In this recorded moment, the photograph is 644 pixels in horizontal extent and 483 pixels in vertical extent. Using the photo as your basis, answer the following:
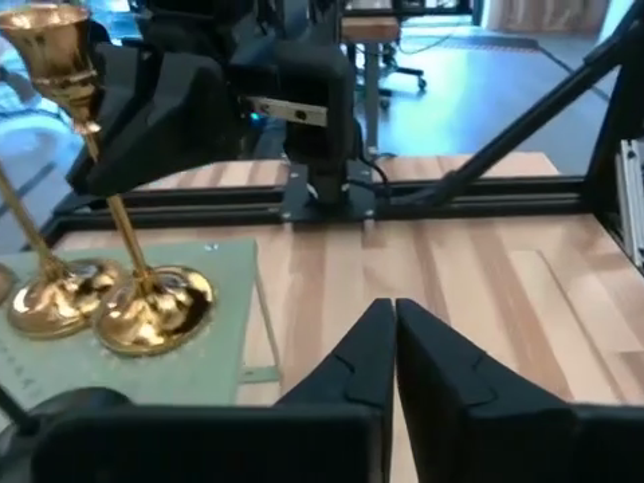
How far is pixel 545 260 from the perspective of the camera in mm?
500

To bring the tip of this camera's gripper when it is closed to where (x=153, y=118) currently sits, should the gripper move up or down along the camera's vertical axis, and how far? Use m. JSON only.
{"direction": "up", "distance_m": 0.080}

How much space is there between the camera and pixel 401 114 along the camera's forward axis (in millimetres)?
2963

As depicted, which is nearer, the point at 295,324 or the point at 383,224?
the point at 295,324

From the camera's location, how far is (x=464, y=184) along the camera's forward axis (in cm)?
55.1

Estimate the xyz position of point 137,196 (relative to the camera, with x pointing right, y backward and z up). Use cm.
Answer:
(-27.1, -66.3, 6.6)

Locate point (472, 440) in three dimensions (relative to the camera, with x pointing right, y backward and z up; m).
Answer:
(0.019, -0.053, -0.025)

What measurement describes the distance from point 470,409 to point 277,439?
1.23 inches

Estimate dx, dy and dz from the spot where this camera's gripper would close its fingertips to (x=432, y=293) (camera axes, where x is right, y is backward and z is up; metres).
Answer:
(0.105, -0.369, -0.038)

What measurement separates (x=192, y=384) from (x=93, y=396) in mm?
47

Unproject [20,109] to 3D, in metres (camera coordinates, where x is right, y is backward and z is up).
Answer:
(-2.253, -3.428, 0.992)

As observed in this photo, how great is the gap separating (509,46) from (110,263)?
4717 mm

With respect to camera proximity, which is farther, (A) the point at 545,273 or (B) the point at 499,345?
(A) the point at 545,273

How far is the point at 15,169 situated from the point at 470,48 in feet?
12.642

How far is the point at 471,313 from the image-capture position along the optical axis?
44.8 cm

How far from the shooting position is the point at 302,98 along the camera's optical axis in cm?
25.5

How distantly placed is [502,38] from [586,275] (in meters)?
4.676

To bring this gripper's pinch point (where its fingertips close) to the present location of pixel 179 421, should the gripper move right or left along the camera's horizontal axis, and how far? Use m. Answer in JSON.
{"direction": "left", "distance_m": 0.030}

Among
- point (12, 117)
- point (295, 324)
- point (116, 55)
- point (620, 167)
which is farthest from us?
point (12, 117)

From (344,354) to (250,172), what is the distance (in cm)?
67.7

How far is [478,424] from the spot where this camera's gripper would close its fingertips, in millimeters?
56

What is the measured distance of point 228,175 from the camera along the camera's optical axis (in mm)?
729

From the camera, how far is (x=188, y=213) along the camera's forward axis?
625 millimetres

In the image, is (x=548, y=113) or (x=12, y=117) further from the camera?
(x=12, y=117)

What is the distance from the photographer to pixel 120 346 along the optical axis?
0.806 ft

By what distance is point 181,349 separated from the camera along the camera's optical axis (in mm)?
248

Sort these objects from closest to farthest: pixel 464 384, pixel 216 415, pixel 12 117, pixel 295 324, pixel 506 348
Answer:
pixel 216 415
pixel 464 384
pixel 506 348
pixel 295 324
pixel 12 117
